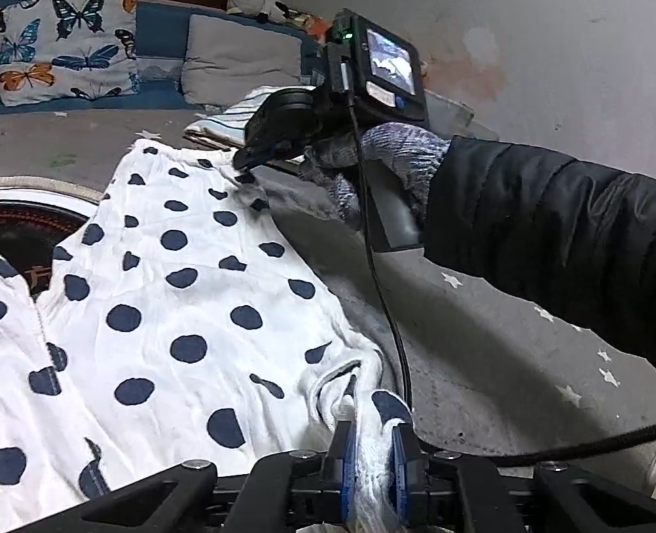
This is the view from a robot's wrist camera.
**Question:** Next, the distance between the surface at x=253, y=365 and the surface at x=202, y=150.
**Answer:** About 13.5 inches.

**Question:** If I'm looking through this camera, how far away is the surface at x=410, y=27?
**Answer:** About 84.0 inches.

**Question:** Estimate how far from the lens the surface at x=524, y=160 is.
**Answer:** About 11.3 inches.

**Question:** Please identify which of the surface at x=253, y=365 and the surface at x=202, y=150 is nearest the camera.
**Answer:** The surface at x=253, y=365.

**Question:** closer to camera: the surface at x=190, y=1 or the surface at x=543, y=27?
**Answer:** The surface at x=543, y=27.

